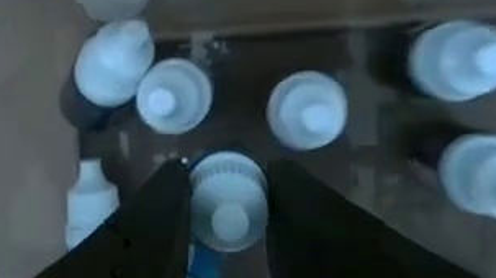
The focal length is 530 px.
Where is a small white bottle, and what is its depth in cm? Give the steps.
Position in the image: (308, 97)
Edge pixels: (267, 111), (346, 111)
Size in the image = 346 - 267 = 79 px
Real size ≈ 1.7 cm
Depth = focal length × real size / size in the image = 530 × 1.7 / 79 = 11.4 cm
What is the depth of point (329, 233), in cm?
7.2
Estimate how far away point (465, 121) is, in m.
0.153
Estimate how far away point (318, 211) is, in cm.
7.9
